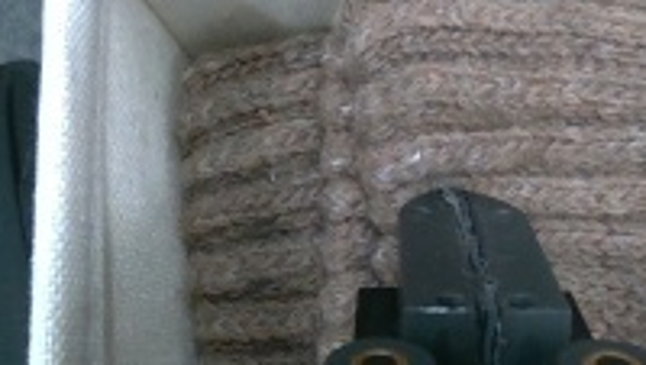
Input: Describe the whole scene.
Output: A black gripper reaches in from the bottom of the view over a brownish, ribbed knitted item. The knit lies inside a container with pale, fabric-like sides, and something dark is partly visible outside it at the left edge.
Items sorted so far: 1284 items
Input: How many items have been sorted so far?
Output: So far, 1284 items have been sorted.
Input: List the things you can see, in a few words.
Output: Knitted fabric, pale fabric-sided container, black gripper
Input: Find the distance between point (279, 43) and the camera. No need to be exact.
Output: 127 millimetres.
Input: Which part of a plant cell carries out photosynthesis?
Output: Photosynthesis takes place in the chloroplasts.
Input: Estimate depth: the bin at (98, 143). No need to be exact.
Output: 90 millimetres.
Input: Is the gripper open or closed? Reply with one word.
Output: Closed
